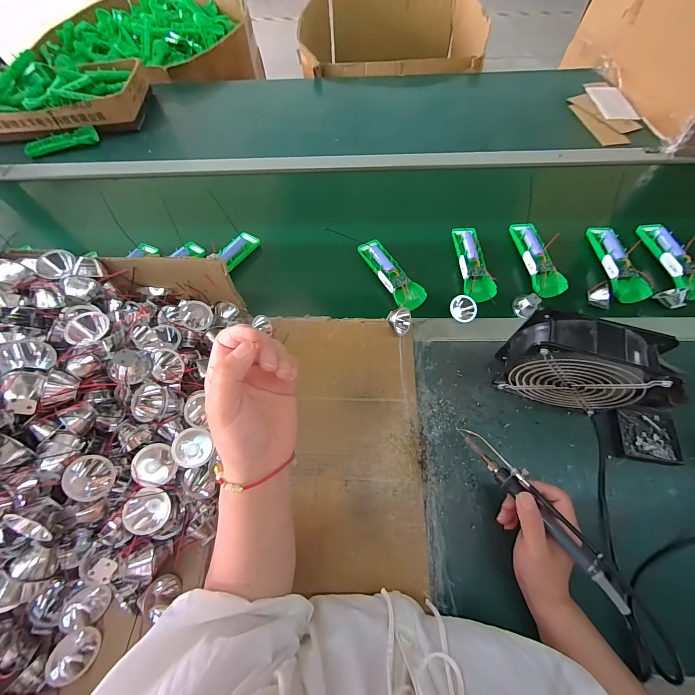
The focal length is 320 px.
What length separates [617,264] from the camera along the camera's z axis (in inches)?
20.00

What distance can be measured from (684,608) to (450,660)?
0.289 m

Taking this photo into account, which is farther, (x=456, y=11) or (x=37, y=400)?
(x=456, y=11)

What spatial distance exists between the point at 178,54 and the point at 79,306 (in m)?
0.930

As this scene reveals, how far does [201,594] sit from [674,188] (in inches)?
40.61

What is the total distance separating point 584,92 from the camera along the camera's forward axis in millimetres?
723

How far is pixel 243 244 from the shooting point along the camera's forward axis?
58.2 cm

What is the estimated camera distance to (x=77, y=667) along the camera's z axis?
29.1 centimetres

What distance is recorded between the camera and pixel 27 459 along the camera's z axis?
31.2 centimetres

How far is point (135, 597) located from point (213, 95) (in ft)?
3.866

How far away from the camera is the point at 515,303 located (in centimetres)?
52.0

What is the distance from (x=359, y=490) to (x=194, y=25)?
1.313 meters

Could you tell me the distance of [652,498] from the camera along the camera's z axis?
37.6 cm

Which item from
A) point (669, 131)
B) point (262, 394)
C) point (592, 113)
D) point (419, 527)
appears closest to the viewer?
point (262, 394)

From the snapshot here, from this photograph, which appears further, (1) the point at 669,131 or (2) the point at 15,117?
(2) the point at 15,117

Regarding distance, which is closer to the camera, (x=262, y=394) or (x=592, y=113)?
(x=262, y=394)

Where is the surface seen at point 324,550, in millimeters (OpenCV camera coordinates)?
(-26, 233, 362)

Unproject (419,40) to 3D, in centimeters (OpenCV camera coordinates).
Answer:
(25.0, -106.1, 108.9)

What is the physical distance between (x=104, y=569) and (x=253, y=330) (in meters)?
0.298

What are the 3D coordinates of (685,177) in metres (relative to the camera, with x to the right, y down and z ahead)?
(0.678, -0.340, 0.632)

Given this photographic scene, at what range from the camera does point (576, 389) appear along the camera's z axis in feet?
1.262

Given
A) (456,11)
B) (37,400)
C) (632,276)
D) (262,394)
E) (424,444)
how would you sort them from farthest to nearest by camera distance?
(456,11), (632,276), (424,444), (37,400), (262,394)

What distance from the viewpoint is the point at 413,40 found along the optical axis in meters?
1.097
